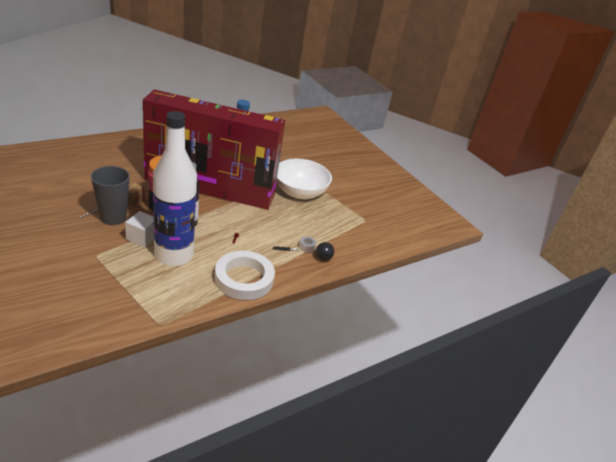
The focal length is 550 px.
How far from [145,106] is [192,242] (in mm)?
323

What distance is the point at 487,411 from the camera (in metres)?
1.21

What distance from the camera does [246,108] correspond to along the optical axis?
4.139 feet

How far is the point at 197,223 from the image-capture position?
1179 millimetres

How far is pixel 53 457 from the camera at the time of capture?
60.74 inches

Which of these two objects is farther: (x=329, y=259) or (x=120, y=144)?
(x=120, y=144)

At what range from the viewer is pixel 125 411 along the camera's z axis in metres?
1.69

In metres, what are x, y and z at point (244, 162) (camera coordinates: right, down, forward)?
(-0.138, -0.150, 1.197)

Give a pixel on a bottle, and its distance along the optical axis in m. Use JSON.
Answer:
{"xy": [174, 198], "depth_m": 0.970}

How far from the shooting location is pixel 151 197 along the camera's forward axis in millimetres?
1166

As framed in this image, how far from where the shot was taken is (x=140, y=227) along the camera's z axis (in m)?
1.07

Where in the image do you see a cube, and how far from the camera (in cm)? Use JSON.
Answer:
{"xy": [140, 229], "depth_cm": 107.0}

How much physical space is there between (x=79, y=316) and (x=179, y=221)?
234 millimetres

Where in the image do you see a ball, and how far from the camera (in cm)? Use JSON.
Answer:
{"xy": [325, 251], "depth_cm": 112.7}

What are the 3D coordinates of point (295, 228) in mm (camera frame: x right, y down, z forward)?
(-28, -6, 1222)

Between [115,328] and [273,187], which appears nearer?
[115,328]

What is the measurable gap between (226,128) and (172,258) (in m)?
0.30

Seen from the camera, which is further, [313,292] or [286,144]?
[286,144]

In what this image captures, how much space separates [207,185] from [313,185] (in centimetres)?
26.4

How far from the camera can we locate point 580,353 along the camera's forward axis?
7.203 feet
